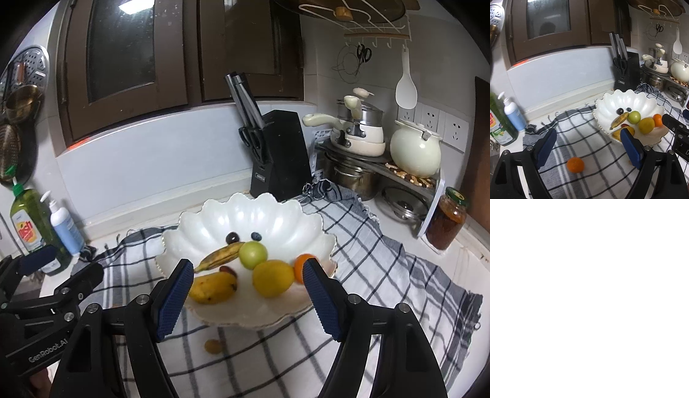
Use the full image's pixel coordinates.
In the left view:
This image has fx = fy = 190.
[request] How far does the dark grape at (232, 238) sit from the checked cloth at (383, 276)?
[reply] 304 millimeters
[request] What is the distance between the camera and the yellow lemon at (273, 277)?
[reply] 247 millimeters
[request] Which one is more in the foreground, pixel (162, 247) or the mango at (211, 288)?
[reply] The mango at (211, 288)
